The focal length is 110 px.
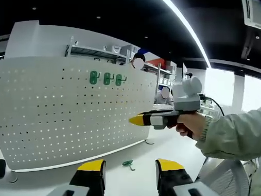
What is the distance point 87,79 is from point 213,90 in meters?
6.00

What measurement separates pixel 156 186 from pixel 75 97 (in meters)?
0.39

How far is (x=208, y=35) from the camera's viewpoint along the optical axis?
228.2 cm

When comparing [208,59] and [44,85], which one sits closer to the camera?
[44,85]

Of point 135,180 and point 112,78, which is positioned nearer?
point 135,180

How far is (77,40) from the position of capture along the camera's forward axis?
2348 mm

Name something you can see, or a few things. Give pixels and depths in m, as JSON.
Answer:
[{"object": "white table", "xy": [127, 189], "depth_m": 0.240}]

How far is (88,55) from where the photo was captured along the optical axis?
8.573 feet

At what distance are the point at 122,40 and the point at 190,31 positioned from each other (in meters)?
2.18

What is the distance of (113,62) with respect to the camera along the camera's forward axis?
10.673ft

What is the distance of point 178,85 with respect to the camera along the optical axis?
0.23 meters

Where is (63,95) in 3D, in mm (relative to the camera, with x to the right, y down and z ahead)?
(-195, -11, 279)

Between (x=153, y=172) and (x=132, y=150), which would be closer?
(x=153, y=172)

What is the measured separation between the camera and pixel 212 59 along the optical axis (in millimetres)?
3831

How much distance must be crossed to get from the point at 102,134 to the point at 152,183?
0.26 metres

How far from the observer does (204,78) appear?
4.76 metres

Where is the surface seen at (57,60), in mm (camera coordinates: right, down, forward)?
(-207, -113, 247)

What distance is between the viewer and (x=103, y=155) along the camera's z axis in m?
0.40
